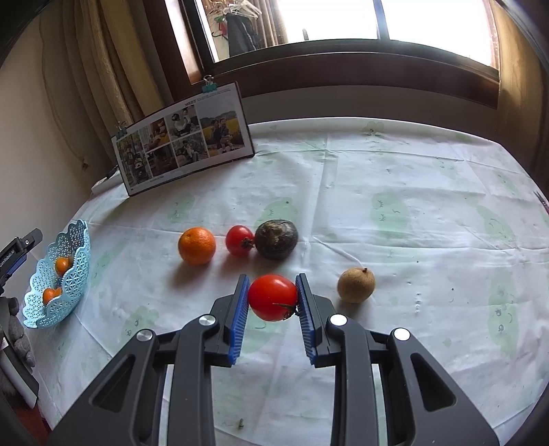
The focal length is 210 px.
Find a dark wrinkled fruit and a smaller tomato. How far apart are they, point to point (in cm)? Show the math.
Dark wrinkled fruit: at (276, 240), depth ≈ 17.8 cm
Smaller tomato: at (239, 240), depth ≈ 18.8 cm
Offset in the image plane ≈ 3.3 cm
Depth offset = 18.8 − 17.8 = 1.0 cm
Straight-line distance = √(offset in the image plane² + depth offset²) = √(3.3² + 1.0²) = 3.4 cm
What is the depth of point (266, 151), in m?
0.358
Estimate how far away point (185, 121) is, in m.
0.327
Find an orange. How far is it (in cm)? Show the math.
Location: (196, 245)
Opposite edges: (197, 226), (197, 266)
Span in pixels = 266 − 226 = 40 px
Physical span ≈ 3.8 cm
Distance = focal length × physical span ÷ span in pixels = 210 × 3.8 ÷ 40 = 19.9 cm
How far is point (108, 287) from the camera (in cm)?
20.4
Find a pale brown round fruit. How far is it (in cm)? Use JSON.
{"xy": [355, 285], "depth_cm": 13.2}
